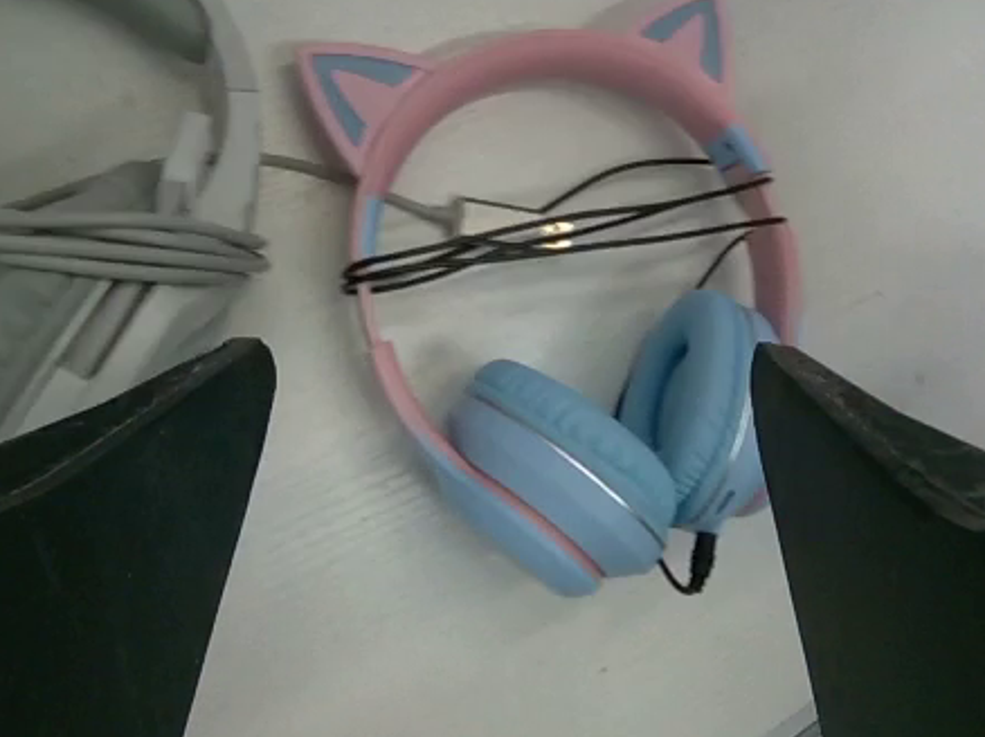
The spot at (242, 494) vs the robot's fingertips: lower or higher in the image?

The spot at (242, 494) is lower in the image.

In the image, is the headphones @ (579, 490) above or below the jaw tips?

In the image, the headphones @ (579, 490) is below the jaw tips.

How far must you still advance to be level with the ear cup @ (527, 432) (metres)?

Around 0.056 metres to go.

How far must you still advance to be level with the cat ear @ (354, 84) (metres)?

Around 0.166 metres to go.

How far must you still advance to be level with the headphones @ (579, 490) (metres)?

Around 0.039 metres to go.

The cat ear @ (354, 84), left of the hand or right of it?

The cat ear @ (354, 84)? left.

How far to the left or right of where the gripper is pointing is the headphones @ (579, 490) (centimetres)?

Just about 1.8 centimetres to the right.

